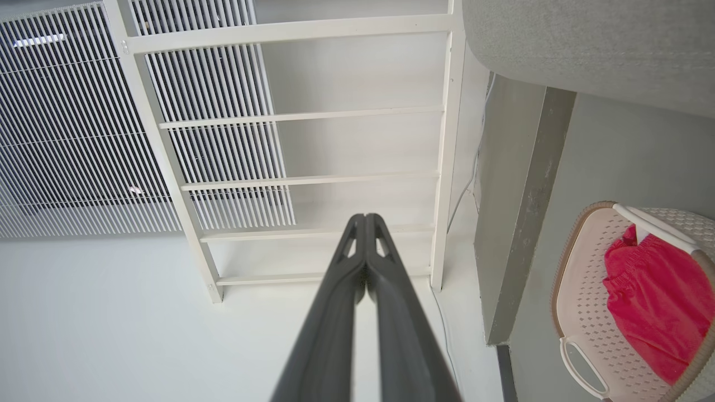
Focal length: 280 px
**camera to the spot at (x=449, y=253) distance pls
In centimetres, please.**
106.5

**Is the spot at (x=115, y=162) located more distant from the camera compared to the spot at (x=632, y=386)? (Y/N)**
Y

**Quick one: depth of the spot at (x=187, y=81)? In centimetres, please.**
74.7

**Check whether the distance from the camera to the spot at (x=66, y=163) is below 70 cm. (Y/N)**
N

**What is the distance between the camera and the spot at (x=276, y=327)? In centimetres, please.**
100.9

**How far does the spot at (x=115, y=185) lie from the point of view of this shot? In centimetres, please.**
105.2

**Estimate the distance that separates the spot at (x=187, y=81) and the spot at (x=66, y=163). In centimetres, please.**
72.9

